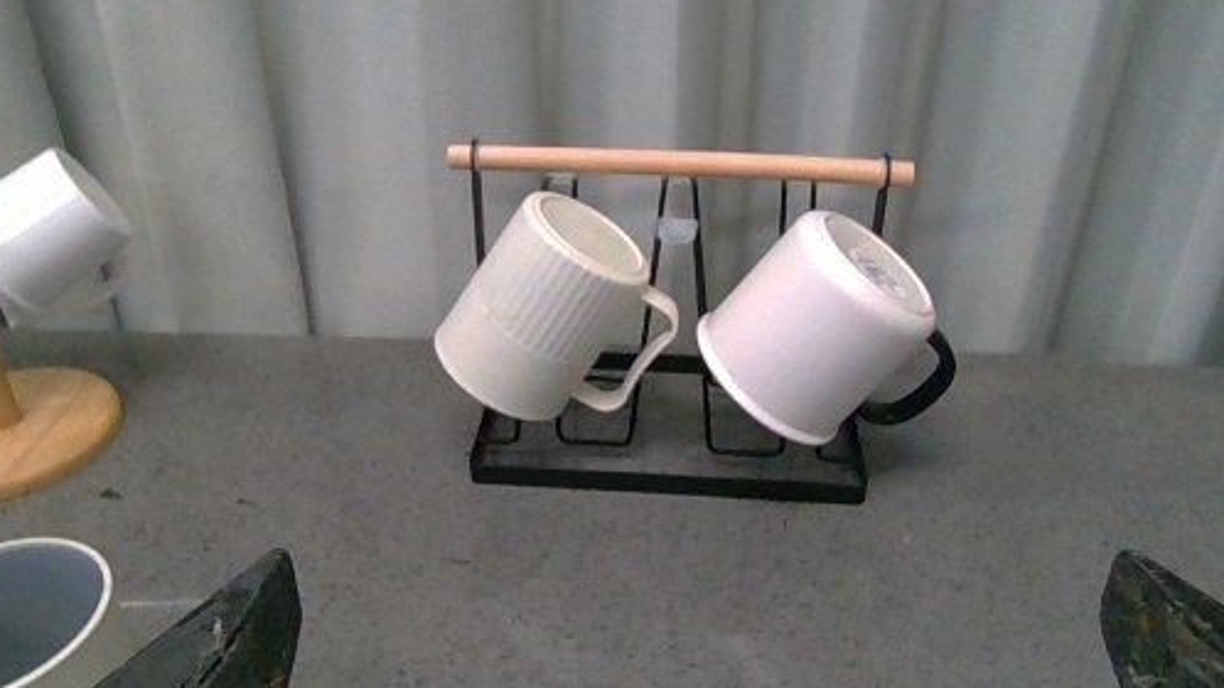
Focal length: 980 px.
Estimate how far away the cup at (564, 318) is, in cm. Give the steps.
Actual size: about 11.5 cm
Opposite edges: (500, 412), (624, 232)
Size in pixels = sqrt((624 - 500)^2 + (412 - 232)^2) = 219 px
Distance = focal length * actual size / size in pixels = 980 * 11.5 / 219 = 51.5 cm
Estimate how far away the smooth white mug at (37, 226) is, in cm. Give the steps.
Actual size: about 8.2 cm
Opposite edges: (7, 175), (85, 306)
Size in pixels = sqrt((85 - 7)^2 + (306 - 175)^2) = 152 px
Distance = focal length * actual size / size in pixels = 980 * 8.2 / 152 = 52.9 cm
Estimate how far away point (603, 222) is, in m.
0.527
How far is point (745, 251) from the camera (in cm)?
59.5
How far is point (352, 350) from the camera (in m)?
0.692
